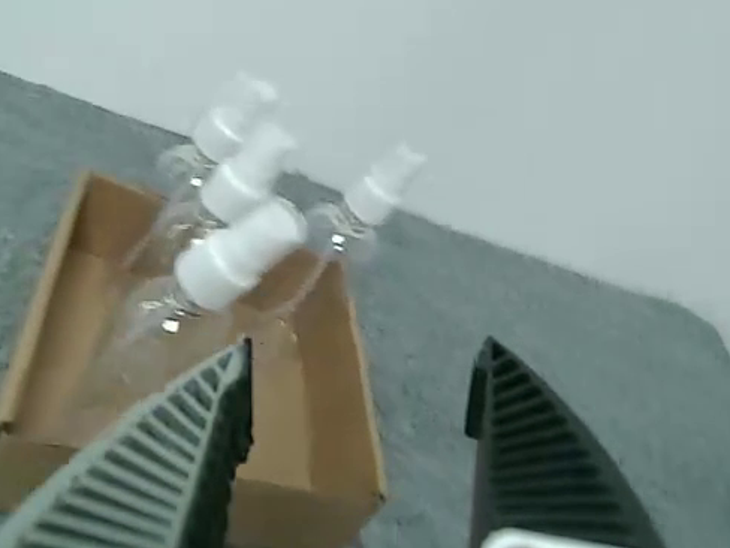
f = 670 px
Q: Pixel [374, 354] vs pixel [359, 153], which is nearer the lens?
A: pixel [374, 354]
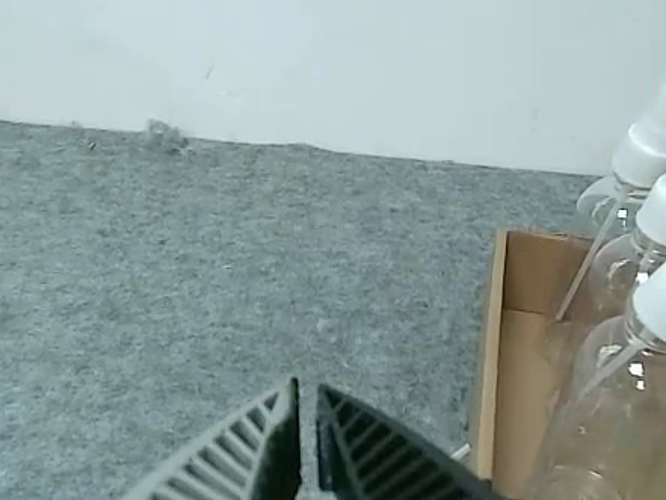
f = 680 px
Q: Pixel [635, 212] vs pixel [181, 106], which is nearer the lens?
A: pixel [635, 212]
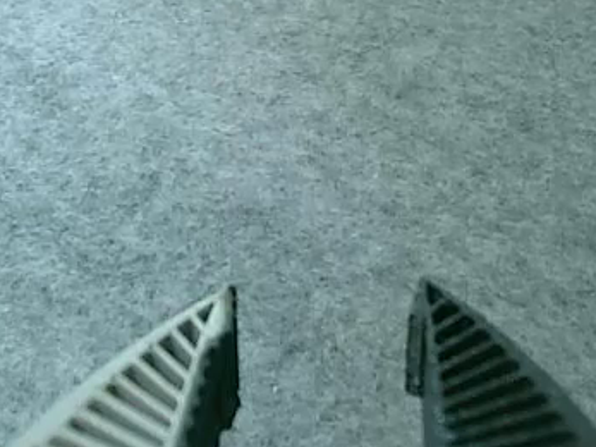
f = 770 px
Q: Pixel [584, 382] vs pixel [459, 408], which is nearer the lens?
A: pixel [459, 408]
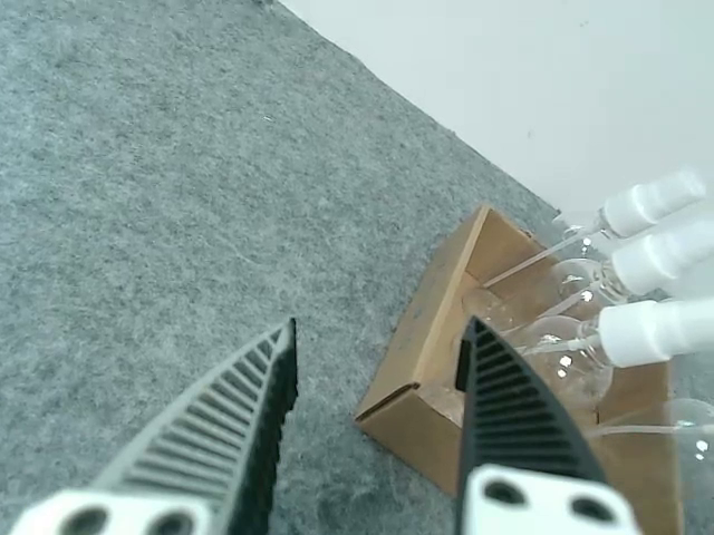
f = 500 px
Q: Pixel [405, 109] vs pixel [113, 75], which is nearer the lens?
A: pixel [113, 75]
